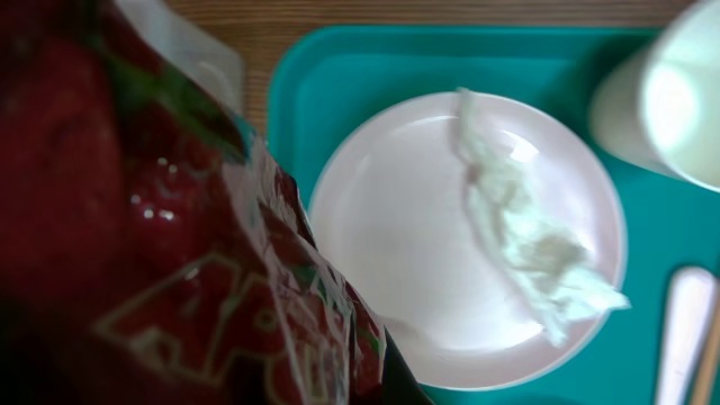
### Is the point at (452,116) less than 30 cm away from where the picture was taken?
yep

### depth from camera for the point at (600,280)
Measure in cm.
From the lens, the point at (600,280) is about 18.0 cm away.

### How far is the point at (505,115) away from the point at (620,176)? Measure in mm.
The estimated distance from the point at (620,176) to the point at (505,115) is 82 mm.

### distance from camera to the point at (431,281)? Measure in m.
The camera sees the point at (431,281) at a depth of 0.246 m.

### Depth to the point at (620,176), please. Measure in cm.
The point at (620,176) appears at a camera distance of 21.5 cm.

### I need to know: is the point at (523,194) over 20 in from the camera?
nope

